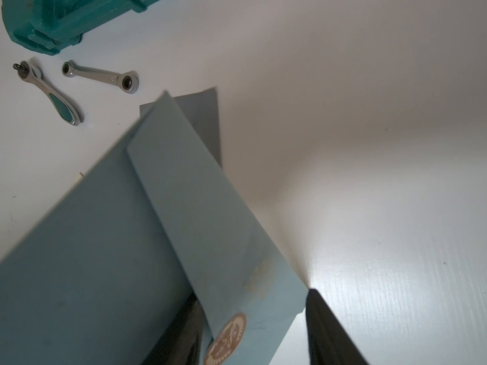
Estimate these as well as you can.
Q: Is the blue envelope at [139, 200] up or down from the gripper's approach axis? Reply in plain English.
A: Move up.
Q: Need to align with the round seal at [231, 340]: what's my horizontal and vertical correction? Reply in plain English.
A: Translate 1.1 centimetres left and 3.9 centimetres down.
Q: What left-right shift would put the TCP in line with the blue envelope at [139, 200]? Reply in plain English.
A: 4.1 centimetres left or so.
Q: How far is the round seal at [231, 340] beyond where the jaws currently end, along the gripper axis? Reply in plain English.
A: Around 0.9 centimetres forward.
